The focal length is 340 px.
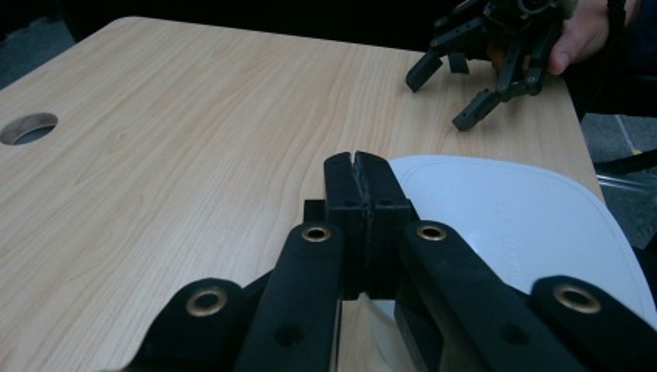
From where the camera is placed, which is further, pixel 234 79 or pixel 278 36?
pixel 278 36

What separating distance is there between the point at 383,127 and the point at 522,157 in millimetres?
127

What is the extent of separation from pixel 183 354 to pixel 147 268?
8.16 inches

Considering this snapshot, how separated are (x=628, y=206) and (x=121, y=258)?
1376 millimetres

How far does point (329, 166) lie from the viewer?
0.371 ft

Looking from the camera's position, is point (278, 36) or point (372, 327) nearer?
point (372, 327)

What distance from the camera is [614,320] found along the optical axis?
54 millimetres

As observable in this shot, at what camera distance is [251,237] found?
0.245m

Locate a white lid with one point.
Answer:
(512,225)

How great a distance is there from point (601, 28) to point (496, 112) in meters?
0.120

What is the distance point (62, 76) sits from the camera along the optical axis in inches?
15.12

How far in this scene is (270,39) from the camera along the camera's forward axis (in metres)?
0.440

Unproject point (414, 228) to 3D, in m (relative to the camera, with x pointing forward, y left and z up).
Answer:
(0.079, -0.020, -0.010)

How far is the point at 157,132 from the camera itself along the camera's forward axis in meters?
0.320

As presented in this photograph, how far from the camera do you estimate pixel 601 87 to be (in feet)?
1.266

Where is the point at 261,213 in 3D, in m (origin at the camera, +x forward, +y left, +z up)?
(0.259, 0.052, -0.021)

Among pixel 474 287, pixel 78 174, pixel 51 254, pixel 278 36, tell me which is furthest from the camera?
pixel 278 36

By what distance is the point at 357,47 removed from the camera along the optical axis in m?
0.428
